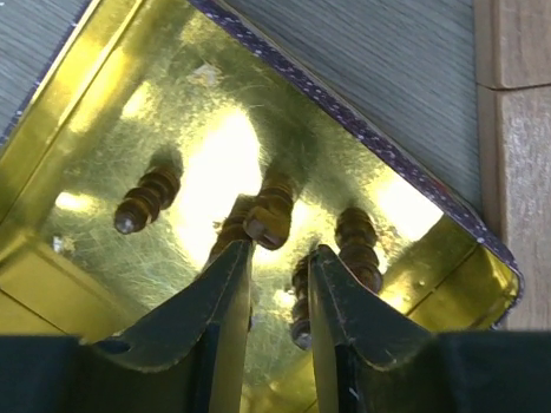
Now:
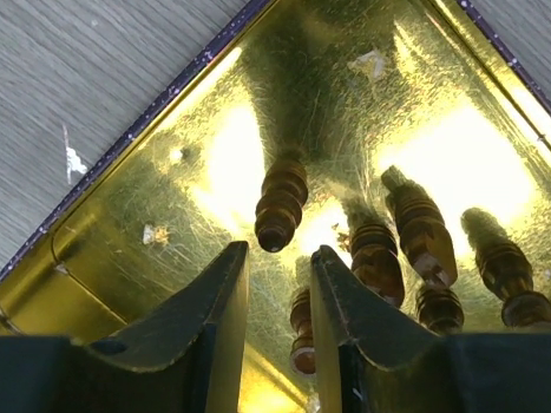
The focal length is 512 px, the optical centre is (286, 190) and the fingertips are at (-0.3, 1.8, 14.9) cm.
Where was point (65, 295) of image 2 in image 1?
out of view
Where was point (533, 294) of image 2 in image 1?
[376, 257]
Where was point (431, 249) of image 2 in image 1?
[260, 217]
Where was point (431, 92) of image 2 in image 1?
[258, 92]
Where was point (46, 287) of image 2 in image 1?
out of view
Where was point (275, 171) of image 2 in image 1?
[145, 174]
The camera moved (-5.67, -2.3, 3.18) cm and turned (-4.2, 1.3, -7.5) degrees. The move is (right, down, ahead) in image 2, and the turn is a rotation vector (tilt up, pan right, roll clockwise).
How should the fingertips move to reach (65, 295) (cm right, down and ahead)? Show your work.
Match in image 1: out of view, so can't triangulate
Estimated depth: about 19.3 cm
Right of the camera = (x - centre x) * depth / focal length = (65 - 286) * 19.3 / 512 = -8.3 cm
Down from the camera = (y - centre y) * depth / focal length = (295 - 190) * 19.3 / 512 = 4.0 cm
From the fingertips = (right, down, depth) - fingertips = (-8.3, 4.0, 19.3) - (-0.3, 1.8, 14.9) = (-8.0, 2.2, 4.4) cm
Between the fingers? no
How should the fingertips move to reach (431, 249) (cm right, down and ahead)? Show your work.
Match in image 1: (260, 217)
Lens distortion: small
With the camera's turn undone = (260, 217) rotated by (4.2, -1.3, 7.5) degrees = (248, 175)
Parallax in x = 248 - 431 = -183 px
Pixels from centre = 248 - 286 = -38 px
Depth = (focal length * move right - pixels from centre * move ahead) / parallax = (512 * (-5.67) - (-38) * 3.18) / (-183) = (-2903.04 - (-120.84)) / (-183) = -2782.2 / (-183) = 15.2 cm
Right of the camera = (x - centre x) * depth / focal length = (431 - 286) * 15.2 / 512 = 4.3 cm
Down from the camera = (y - centre y) * depth / focal length = (249 - 190) * 15.2 / 512 = 1.8 cm
From the fingertips = (right, down, depth) - fingertips = (4.3, 1.8, 15.2) - (-0.3, 1.8, 14.9) = (4.6, 0.0, 0.3) cm
Between the fingers? maybe
